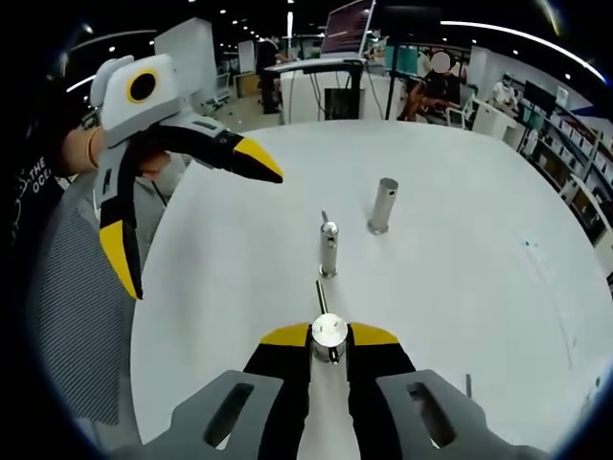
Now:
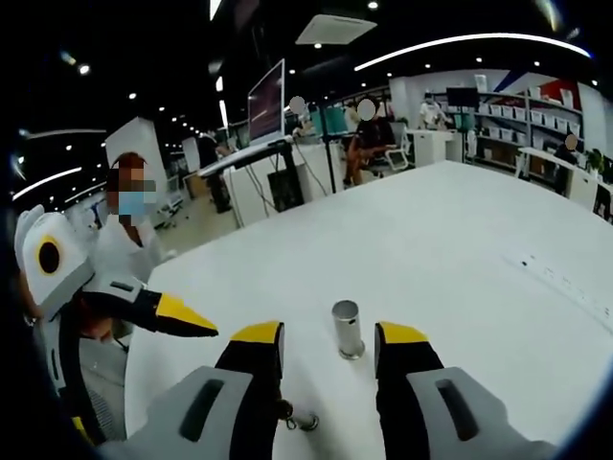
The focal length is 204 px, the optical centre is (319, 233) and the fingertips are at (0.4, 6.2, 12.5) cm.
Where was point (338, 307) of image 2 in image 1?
[383, 180]
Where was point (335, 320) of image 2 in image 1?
[379, 188]
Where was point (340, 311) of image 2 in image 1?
[384, 183]
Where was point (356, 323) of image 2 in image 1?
[394, 196]
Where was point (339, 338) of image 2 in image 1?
[373, 210]
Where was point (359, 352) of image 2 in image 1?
[383, 230]
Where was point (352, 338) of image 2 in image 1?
[382, 216]
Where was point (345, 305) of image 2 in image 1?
[388, 180]
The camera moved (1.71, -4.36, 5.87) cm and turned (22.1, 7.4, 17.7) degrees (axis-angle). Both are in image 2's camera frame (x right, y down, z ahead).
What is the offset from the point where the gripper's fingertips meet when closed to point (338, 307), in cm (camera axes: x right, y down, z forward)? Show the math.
In image 1: (383, 180)
Lens distortion: too large to triangulate
Estimated depth ≈ 14.2 cm
Right of the camera ≈ 1.4 cm
Down from the camera ≈ 5.4 cm
From the fingertips = (right, down, depth) - fingertips = (1.4, 5.4, 14.2) - (0.4, 6.2, 12.5) = (1.0, -0.8, 1.7) cm
Is that point where the fingertips would close? no
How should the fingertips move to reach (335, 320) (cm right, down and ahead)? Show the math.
In image 1: (379, 188)
Lens distortion: too large to triangulate
Estimated depth ≈ 13.9 cm
Right of the camera ≈ 1.2 cm
Down from the camera ≈ 6.3 cm
From the fingertips = (right, down, depth) - fingertips = (1.2, 6.3, 13.9) - (0.4, 6.2, 12.5) = (0.8, 0.1, 1.4) cm
Is that point where the fingertips would close? maybe
